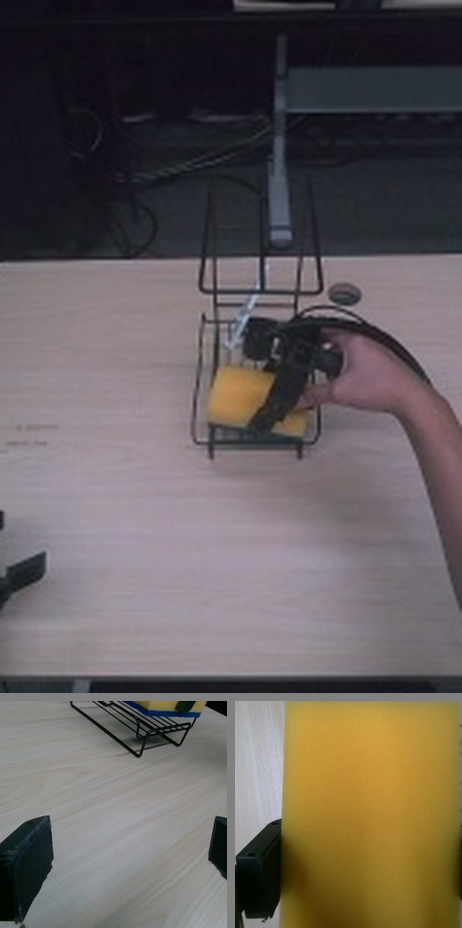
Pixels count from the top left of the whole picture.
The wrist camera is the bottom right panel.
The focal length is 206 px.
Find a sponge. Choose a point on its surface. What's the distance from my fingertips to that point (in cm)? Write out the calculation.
Where the fingertips would meet: pixel (360, 830), depth: about 11.2 cm
Sponge: pixel (371, 814), depth: about 7.1 cm
Ahead = object depth - fingertip depth = 7.1 - 11.2 = -4.1 cm
Right of the fingertips: about 0.1 cm
Down from the fingertips: about -0.8 cm
Total distance = sqrt(ahead^2 + right^2 + down^2) = sqrt((-4.1)^2 + 0.1^2 + (-0.8)^2) = 4.2 cm
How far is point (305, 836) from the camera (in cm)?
7.3
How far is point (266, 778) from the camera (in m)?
0.17
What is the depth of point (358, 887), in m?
0.07
